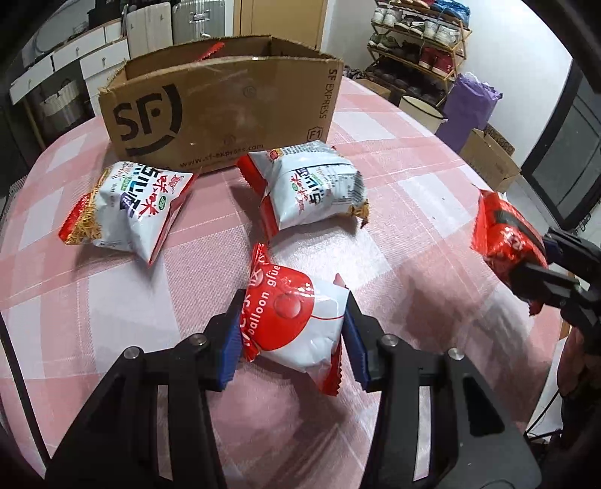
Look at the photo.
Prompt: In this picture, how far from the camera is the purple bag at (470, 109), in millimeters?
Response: About 1052 mm.

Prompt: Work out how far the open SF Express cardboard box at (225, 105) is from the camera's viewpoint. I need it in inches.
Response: About 7.1 in.

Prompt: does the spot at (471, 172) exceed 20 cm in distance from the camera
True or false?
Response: True.

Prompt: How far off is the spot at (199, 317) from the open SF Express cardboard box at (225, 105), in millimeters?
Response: About 181 mm.

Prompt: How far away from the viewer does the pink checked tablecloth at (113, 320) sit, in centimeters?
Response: About 13.4 cm.

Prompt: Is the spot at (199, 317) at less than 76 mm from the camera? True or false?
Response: False.

